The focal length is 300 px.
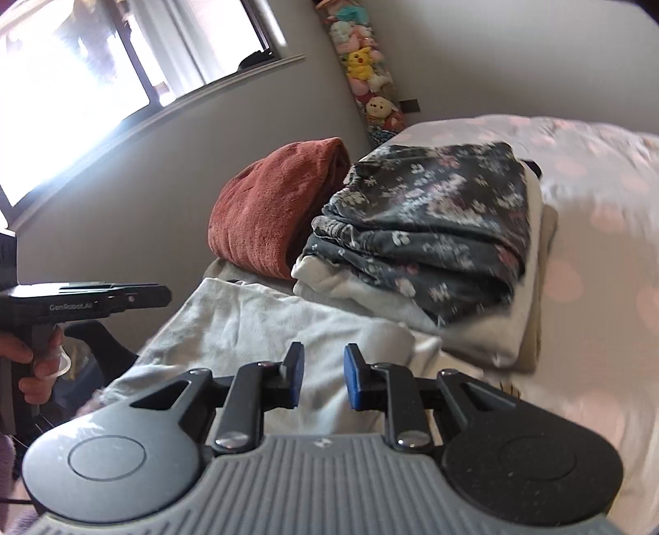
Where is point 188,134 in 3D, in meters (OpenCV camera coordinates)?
(-0.615, -0.644, 1.195)

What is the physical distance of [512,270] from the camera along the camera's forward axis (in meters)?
0.232

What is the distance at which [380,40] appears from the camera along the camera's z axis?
146.2 cm

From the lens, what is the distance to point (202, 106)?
1.198 m

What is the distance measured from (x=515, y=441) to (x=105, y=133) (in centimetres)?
148.5

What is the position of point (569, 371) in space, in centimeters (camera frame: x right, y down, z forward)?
(25.1, 9.7, 23.1)

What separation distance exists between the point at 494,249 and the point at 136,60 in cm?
159.8

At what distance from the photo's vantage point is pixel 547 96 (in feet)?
3.479

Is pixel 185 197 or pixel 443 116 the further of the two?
pixel 443 116

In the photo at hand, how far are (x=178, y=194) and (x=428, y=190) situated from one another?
1.226m

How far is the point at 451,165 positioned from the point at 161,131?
1262 millimetres

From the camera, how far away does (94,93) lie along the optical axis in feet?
3.284

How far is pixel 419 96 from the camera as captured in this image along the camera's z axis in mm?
1626

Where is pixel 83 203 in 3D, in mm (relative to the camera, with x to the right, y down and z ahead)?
(-989, -300, 956)

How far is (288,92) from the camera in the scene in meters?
1.464

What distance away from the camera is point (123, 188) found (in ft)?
3.481

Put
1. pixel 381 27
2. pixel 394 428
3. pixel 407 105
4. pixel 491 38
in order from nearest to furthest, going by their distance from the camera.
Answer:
pixel 394 428
pixel 491 38
pixel 381 27
pixel 407 105

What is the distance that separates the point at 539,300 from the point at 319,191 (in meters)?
0.316

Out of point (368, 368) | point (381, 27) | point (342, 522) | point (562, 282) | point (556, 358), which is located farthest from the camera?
point (381, 27)

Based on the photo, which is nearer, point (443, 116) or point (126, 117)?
point (126, 117)

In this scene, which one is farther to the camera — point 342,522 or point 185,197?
point 185,197

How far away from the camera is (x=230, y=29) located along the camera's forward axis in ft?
4.559

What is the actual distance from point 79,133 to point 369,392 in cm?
159.0
